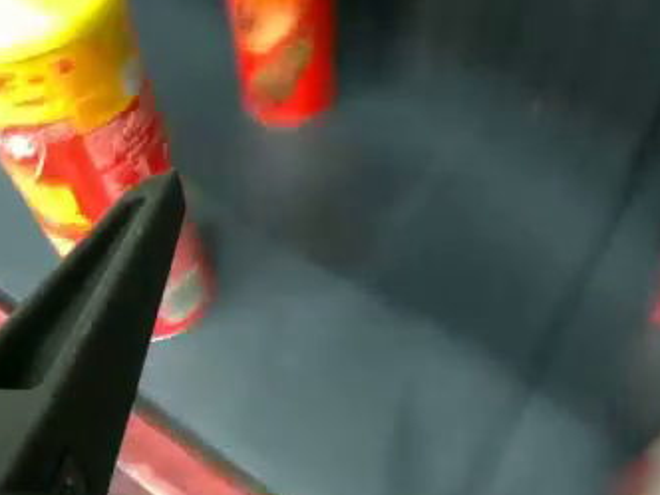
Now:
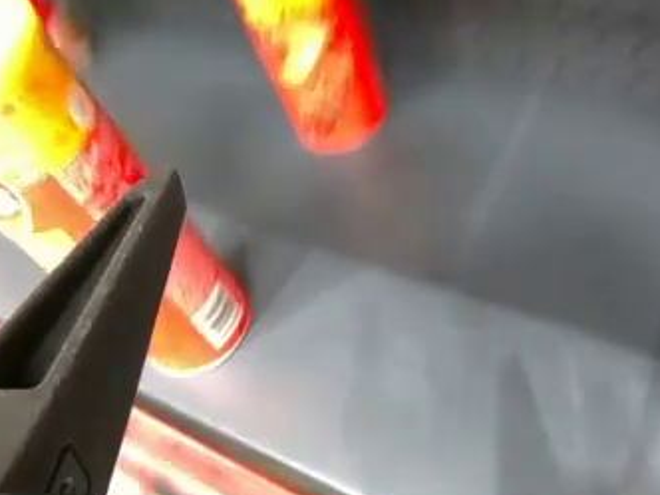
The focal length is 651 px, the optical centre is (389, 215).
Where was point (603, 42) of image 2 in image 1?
[541, 94]
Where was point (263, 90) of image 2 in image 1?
[213, 49]
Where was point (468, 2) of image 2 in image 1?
[431, 24]
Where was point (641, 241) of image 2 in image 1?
[533, 278]
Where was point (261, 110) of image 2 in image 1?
[208, 68]
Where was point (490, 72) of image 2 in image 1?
[434, 91]
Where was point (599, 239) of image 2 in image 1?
[498, 268]
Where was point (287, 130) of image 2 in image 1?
[237, 94]
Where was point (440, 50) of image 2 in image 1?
[394, 58]
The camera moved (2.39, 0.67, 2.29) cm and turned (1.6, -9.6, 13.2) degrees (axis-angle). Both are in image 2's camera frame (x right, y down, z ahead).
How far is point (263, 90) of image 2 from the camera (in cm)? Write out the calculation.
Match in image 1: (213, 49)
Lens distortion: small
Without the rotation = (213, 49) rotated by (-1.6, 9.6, -13.2) degrees = (296, 104)
Parallax in x = 296 - 263 = 33 px
Pixels from centre = 296 - 389 = -93 px
Depth = (focal length · move right - pixels from centre · move ahead) / parallax = (651 · 2.39 - (-93) · 2.29) / 33 = (1555.89 - (-212.97)) / 33 = 1768.86 / 33 = 53.6 cm
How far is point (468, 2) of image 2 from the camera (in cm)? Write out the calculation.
Match in image 1: (431, 24)
Lens distortion: small
Without the rotation = (431, 24) rotated by (-1.6, 9.6, -13.2) degrees = (497, 23)
Parallax in x = 497 - 468 = 29 px
Pixels from centre = 497 - 389 = 108 px
Depth = (focal length · move right - pixels from centre · move ahead) / parallax = (651 · 2.39 - 108 · 2.29) / 29 = (1555.89 - 247.32) / 29 = 1308.57 / 29 = 45.1 cm
